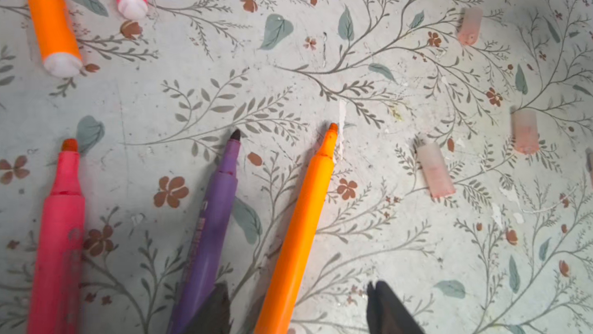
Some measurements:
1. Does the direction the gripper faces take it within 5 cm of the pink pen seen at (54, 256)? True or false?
False.
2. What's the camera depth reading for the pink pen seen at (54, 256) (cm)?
Close to 11.2 cm.
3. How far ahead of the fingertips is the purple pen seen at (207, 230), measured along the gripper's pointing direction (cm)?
Looks like 4.0 cm.
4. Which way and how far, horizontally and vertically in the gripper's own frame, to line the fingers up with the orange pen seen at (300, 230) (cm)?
The in-plane displacement from the gripper axis to the orange pen seen at (300, 230) amounts to 0.1 cm right and 2.0 cm down.
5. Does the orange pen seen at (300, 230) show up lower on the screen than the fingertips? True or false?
False.
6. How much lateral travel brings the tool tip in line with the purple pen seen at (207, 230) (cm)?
Roughly 4.4 cm left.
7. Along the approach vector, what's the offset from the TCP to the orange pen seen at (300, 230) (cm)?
The orange pen seen at (300, 230) is 5.2 cm ahead.
